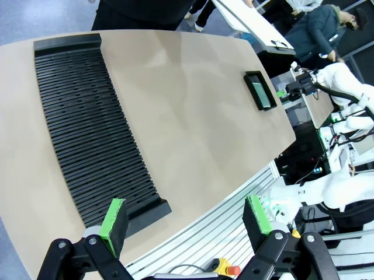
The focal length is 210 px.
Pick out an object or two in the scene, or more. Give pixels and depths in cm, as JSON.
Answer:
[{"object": "PCB", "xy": [261, 94], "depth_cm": 90.2}, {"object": "long black slotted rack", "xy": [94, 123], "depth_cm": 43.1}]

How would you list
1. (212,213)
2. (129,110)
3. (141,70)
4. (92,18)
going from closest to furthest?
(129,110)
(141,70)
(212,213)
(92,18)

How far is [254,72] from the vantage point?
2.934 feet

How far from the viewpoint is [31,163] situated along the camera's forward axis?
0.344 m

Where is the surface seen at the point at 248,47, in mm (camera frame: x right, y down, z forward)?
(328, -506, 1013)

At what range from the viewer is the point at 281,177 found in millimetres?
1079

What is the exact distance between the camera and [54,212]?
34.4 centimetres

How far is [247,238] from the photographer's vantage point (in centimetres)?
82.6

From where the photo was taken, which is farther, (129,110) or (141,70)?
(141,70)

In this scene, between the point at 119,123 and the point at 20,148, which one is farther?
the point at 119,123

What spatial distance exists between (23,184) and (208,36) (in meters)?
0.842

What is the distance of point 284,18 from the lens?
91.69 inches

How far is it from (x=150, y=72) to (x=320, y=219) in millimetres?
2830

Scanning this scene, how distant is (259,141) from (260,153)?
51 millimetres

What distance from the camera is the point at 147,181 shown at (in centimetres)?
46.3

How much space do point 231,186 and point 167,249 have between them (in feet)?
0.947

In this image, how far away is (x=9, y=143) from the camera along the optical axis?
1.061ft

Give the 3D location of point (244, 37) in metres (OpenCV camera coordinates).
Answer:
(0.911, -1.672, 2.970)
